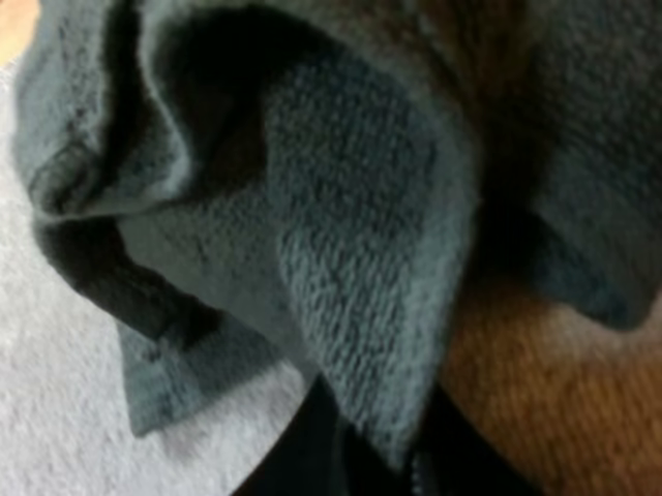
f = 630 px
the depth at the spot at <568, 217>?
11.0 centimeters

Is the towel seen at <341, 207> nearer than 6.2 centimeters to the camera or not? (yes/no)
no

The spot at <581, 165> is less than 4.6 centimeters from camera, true? (yes/no)
no

depth of the spot at <89, 447>
19.3 centimeters

the depth at the spot at <177, 189>?
12.8 centimeters

